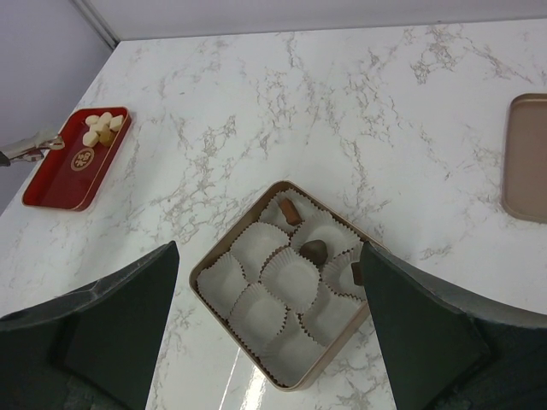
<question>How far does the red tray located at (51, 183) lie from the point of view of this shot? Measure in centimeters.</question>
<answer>Estimated at 66.4cm.</answer>
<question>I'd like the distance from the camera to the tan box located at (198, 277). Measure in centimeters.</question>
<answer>Estimated at 42.4cm.</answer>
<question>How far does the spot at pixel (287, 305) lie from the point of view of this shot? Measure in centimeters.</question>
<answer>38.5cm or so.</answer>
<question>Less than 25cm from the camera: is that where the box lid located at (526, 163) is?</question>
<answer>nope</answer>
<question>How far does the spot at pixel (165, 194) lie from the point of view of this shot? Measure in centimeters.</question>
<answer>Roughly 56.2cm from the viewpoint.</answer>
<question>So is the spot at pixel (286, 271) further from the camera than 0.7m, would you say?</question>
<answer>nope</answer>
